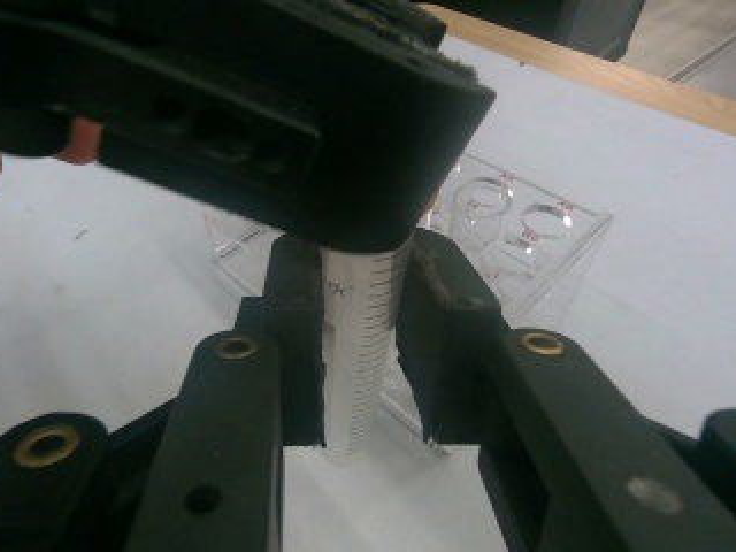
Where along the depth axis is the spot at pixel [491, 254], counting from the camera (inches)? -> 6.7in
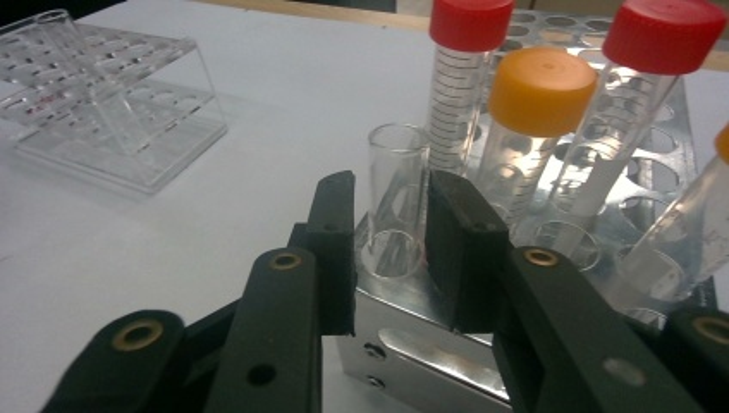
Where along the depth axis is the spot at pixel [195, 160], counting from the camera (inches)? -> 10.7in
